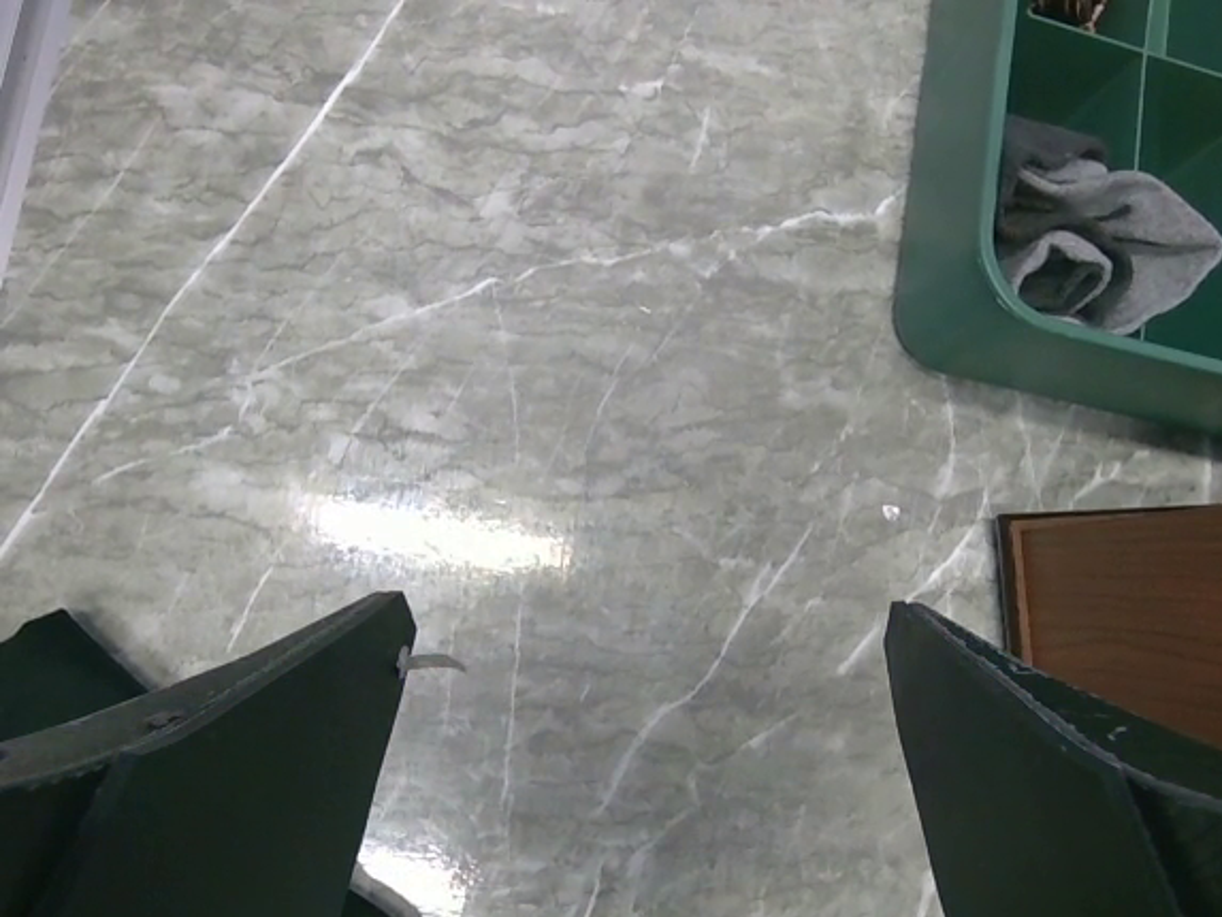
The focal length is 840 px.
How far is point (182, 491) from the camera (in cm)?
28.2
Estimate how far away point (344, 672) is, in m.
0.12
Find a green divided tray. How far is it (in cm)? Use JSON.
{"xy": [1178, 79], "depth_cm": 30.3}
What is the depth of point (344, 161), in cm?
30.3
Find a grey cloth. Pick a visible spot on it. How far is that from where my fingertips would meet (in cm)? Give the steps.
Where the fingertips would meet: pixel (646, 616), depth: about 14.9 cm
Grey cloth: pixel (1101, 246), depth: about 27.1 cm
Forward = object depth - fingertip depth = 27.1 - 14.9 = 12.2 cm
Right of the fingertips: about 14.4 cm
Down from the fingertips: about -10.6 cm
Total distance = sqrt(forward^2 + right^2 + down^2) = sqrt(12.2^2 + 14.4^2 + (-10.6)^2) = 21.6 cm
